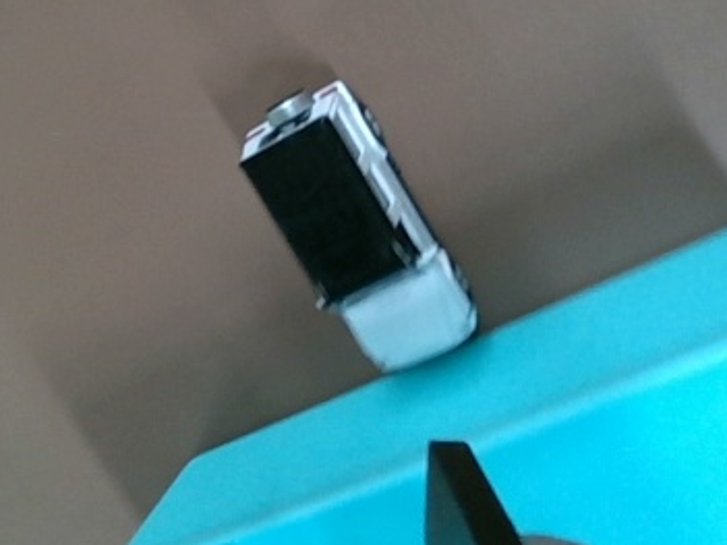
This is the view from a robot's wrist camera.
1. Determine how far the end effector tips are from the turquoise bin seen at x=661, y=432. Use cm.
approx. 25.3cm
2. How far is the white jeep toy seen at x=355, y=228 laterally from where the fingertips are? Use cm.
5.0cm to the right
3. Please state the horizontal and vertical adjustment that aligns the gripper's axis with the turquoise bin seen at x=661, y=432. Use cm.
18.3cm to the right; 7.1cm down
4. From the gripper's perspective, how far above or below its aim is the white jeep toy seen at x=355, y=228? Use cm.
2.1cm up
